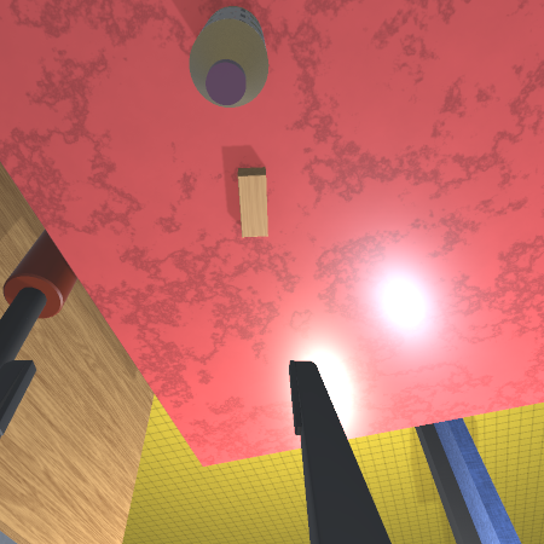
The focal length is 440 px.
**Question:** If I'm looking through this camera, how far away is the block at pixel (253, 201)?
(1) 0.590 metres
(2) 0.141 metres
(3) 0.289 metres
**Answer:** 1

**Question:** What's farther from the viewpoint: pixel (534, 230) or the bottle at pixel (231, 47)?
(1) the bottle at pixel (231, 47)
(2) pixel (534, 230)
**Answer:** 2

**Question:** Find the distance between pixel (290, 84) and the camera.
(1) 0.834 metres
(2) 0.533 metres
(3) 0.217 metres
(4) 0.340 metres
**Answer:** 2

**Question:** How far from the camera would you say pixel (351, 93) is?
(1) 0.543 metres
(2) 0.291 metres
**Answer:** 1

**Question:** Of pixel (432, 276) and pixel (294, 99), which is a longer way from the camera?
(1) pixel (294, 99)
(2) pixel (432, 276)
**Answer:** 2

